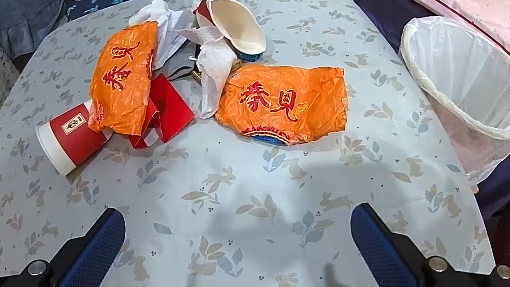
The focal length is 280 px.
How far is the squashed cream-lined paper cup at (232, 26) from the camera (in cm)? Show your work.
Actual size ≈ 4.1 cm
Edge pixels: (224, 37), (248, 9)
Apparent size = √((248 − 224)² + (37 − 9)²) = 37 px
Distance from the camera = focal length × actual size ÷ apparent size = 280 × 4.1 ÷ 37 = 31.0 cm
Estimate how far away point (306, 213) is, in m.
0.22
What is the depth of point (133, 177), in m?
0.27
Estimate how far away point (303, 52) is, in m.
0.34
